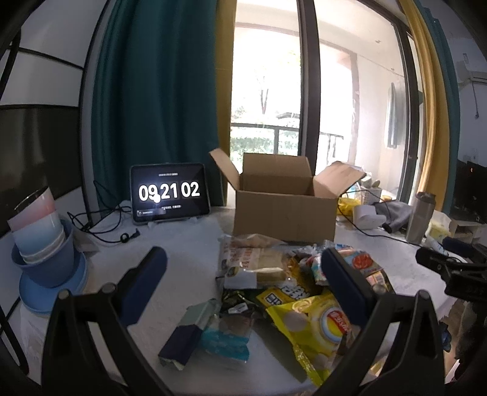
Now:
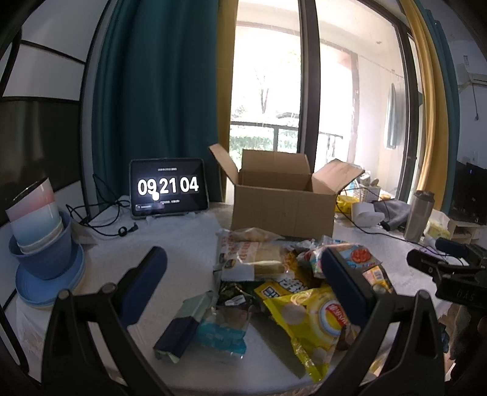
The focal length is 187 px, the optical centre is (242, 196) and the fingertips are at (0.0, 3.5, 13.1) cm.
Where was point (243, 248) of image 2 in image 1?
[245, 255]
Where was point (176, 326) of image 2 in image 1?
[180, 334]
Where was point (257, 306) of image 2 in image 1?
[260, 313]
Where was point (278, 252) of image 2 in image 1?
[280, 259]
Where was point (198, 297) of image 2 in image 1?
[202, 305]
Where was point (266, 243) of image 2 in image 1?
[268, 249]
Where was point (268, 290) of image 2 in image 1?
[271, 297]
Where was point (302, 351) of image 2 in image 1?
[304, 357]
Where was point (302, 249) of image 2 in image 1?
[304, 254]
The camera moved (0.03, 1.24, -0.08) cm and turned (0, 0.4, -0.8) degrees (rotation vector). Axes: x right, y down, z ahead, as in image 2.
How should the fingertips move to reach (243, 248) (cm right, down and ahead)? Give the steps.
Match in image 1: (245, 255)
Lens distortion: small
Without the rotation = (245, 255) rotated by (0, -0.4, 0.8) degrees = (243, 255)
Shift in y = 255 - 248 = 7 px, too small to triangulate
Estimated depth ≈ 32.6 cm
Right of the camera ≈ 0.2 cm
Down from the camera ≈ 9.3 cm
From the fingertips = (right, down, depth) - fingertips = (0.2, 9.3, 32.6) - (0.0, 3.5, 13.1) = (0.2, 5.8, 19.5) cm
If I closed now, would that point be between the fingertips? no
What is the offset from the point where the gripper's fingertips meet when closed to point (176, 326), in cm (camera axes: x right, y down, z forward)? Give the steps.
Match in image 1: (180, 334)
Lens distortion: too large to triangulate
Estimated depth ≈ 17.8 cm
Right of the camera ≈ -8.1 cm
Down from the camera ≈ 15.9 cm
From the fingertips = (right, down, depth) - fingertips = (-8.1, 15.9, 17.8) - (0.0, 3.5, 13.1) = (-8.1, 12.4, 4.7) cm
If I closed now, would that point be between the fingertips? no
